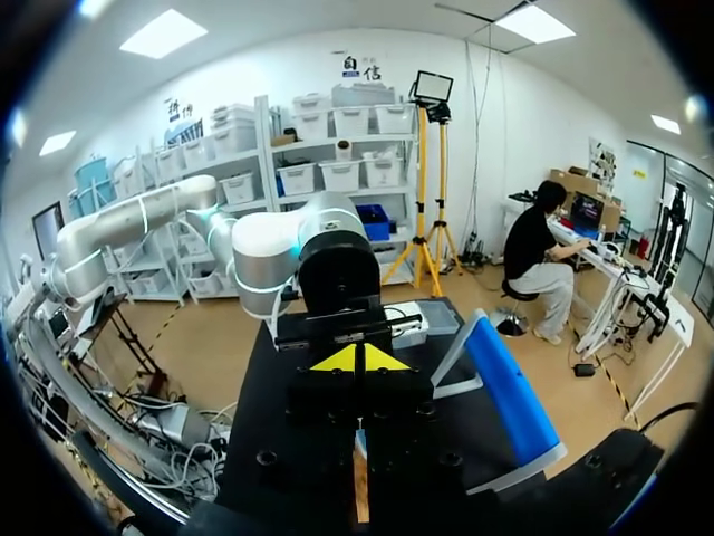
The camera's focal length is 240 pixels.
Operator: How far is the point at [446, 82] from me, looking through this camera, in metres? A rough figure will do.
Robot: Approximately 1.20 metres.
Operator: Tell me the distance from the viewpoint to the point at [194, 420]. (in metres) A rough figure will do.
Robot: About 0.76 metres from the camera.
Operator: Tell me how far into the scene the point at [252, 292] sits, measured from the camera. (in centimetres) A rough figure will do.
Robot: That's 33 centimetres.
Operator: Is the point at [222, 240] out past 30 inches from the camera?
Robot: Nope.
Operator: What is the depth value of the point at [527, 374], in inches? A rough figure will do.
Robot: Depth: 46 inches.
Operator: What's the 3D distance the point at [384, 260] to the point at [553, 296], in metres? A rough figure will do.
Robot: Estimated: 1.53 metres.
